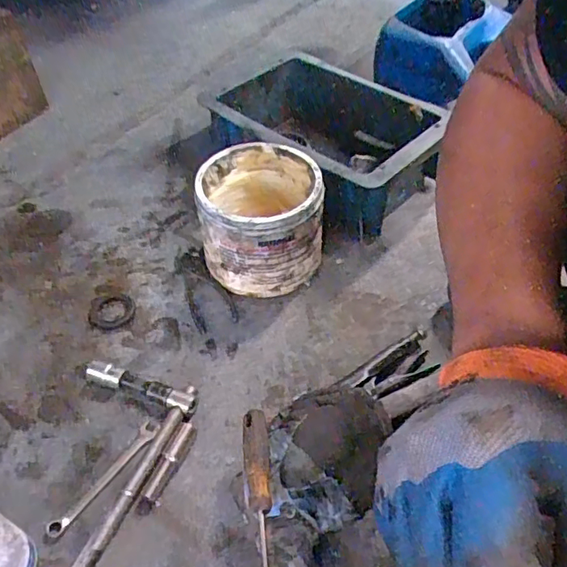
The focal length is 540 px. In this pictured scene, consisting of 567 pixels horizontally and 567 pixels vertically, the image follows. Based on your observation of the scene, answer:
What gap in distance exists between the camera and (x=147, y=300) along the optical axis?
2.282ft

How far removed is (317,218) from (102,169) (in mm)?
432

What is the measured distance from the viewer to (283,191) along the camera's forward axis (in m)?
0.75

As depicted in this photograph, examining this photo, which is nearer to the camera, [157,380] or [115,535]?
[115,535]

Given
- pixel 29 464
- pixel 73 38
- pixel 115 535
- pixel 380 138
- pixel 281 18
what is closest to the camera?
pixel 115 535

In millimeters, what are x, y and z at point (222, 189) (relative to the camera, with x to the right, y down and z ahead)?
(-81, -125, 718)

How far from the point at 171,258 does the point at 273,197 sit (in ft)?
0.54

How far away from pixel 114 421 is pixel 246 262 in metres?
0.23

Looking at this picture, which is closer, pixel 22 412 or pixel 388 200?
pixel 22 412

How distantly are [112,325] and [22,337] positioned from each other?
0.11 m

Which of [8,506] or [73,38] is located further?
[73,38]

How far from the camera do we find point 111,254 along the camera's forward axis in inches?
29.95

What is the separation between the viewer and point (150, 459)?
0.54 meters

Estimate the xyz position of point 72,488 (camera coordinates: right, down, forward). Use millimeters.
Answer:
(-212, 206, 542)

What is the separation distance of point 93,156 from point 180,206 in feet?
0.64

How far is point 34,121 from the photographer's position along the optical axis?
108.9 centimetres

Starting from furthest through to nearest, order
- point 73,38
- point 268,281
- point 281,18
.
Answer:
point 281,18 → point 73,38 → point 268,281

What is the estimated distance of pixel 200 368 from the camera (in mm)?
622

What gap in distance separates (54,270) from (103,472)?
31.5 cm

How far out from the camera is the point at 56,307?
698 millimetres

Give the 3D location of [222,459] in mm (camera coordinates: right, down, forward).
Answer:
(-61, 177, 542)

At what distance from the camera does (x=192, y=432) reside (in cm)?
55.7

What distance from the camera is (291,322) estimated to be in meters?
0.67
